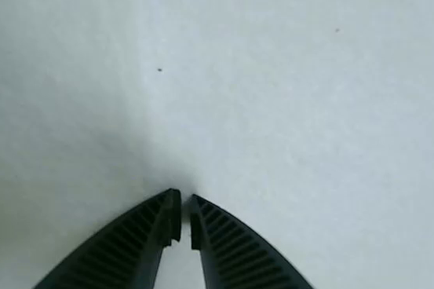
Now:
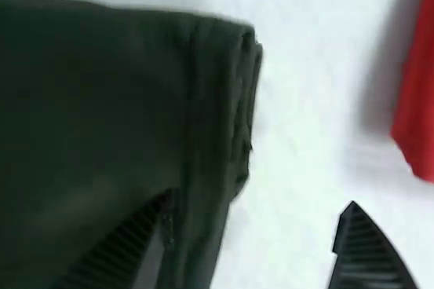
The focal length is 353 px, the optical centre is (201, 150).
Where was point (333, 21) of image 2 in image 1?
out of view
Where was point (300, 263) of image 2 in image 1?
out of view
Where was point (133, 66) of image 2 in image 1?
out of view
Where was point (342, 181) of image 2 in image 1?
out of view
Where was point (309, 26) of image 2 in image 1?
out of view
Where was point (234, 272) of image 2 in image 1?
out of view
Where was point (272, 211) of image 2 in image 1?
out of view
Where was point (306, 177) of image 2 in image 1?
out of view
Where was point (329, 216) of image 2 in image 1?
out of view
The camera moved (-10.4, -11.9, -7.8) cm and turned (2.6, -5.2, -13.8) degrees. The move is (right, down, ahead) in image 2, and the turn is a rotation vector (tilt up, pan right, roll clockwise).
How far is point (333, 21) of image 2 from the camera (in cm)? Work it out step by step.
In image 1: out of view, so can't triangulate
Estimated depth ≈ 15.1 cm
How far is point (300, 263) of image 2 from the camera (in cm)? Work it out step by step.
In image 1: out of view, so can't triangulate
Estimated depth ≈ 17.6 cm
